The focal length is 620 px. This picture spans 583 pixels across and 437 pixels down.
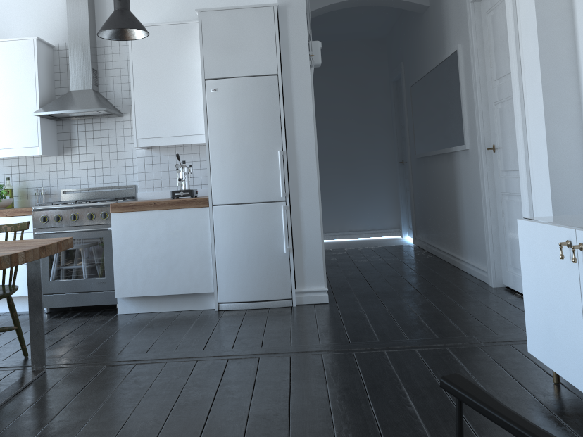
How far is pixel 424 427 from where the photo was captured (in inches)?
98.4

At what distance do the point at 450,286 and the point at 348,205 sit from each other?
448 cm

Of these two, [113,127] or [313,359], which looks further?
[113,127]

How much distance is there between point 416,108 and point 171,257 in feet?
13.3

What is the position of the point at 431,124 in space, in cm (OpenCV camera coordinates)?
(155, -105, 689)

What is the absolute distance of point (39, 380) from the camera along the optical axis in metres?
3.36

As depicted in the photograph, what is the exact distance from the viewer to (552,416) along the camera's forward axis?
2.55m

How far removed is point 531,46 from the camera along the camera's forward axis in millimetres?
3458

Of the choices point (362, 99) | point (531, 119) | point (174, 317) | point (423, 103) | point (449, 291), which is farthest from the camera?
point (362, 99)

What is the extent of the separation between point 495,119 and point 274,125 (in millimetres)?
1775

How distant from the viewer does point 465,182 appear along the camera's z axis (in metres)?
5.80

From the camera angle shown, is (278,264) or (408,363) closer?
(408,363)

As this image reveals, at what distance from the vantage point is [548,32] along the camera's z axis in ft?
11.0

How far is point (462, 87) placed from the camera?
5.55 meters

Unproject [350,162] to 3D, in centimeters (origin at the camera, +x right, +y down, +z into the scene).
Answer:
(92, -88, 967)

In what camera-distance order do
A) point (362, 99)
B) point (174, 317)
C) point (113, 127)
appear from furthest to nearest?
point (362, 99)
point (113, 127)
point (174, 317)

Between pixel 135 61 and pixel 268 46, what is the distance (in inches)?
46.6

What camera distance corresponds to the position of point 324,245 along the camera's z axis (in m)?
9.31

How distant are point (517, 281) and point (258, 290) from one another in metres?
1.96

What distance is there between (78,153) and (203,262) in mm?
1774

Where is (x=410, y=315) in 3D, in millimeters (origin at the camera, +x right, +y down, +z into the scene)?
(812, 655, 4365)

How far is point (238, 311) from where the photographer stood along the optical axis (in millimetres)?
4827

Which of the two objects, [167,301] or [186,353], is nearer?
[186,353]
